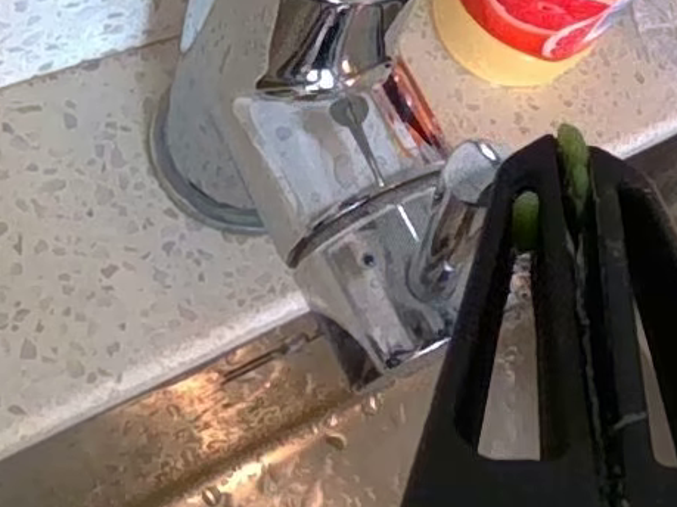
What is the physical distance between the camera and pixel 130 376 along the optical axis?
0.255m

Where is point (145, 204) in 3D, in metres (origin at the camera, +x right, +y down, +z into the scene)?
(-0.052, -0.014, 0.271)

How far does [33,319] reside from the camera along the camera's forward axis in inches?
10.10

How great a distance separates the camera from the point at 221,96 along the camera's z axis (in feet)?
0.698

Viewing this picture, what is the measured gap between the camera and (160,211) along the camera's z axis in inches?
10.71

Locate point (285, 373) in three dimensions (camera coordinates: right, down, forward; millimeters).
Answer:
(-18, 45, 363)

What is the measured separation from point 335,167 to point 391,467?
310 millimetres

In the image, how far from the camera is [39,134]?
26.6 centimetres

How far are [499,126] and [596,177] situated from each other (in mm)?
192

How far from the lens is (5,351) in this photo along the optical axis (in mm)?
252

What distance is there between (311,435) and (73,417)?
23.7cm

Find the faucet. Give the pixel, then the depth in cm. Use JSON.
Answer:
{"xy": [316, 24], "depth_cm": 18.5}

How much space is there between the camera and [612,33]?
332mm

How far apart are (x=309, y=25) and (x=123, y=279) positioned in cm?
10.6

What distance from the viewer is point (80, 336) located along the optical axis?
257mm
